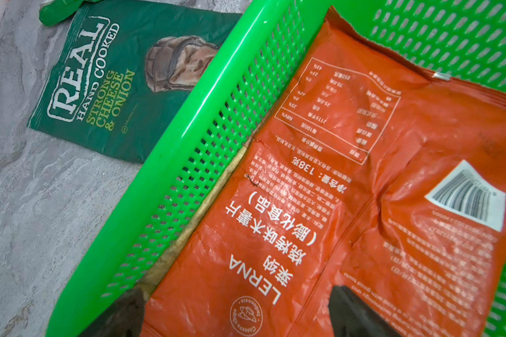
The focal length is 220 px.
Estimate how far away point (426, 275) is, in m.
0.14
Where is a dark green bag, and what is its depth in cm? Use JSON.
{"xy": [140, 50], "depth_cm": 26.2}
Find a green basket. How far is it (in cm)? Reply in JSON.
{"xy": [469, 21], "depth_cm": 15.6}
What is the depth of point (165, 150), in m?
0.14
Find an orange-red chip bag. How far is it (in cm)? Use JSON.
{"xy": [377, 193], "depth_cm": 15.2}
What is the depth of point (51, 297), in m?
0.24
